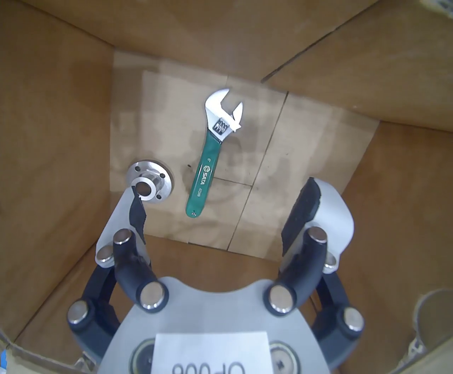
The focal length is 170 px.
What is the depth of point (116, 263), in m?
0.071
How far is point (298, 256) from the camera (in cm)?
7.1
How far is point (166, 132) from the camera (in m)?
0.188
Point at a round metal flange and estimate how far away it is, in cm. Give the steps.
Position in the image: (151, 179)
Opposite edges: (135, 162), (166, 198)
Apparent size = sqrt((166 - 135)^2 + (198 - 162)^2) = 48 px
Real size: about 5.5 cm
Distance = focal length * real size / apparent size = 170 * 5.5 / 48 = 19.5 cm
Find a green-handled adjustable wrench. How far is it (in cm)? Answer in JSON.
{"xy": [222, 124], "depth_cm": 17.7}
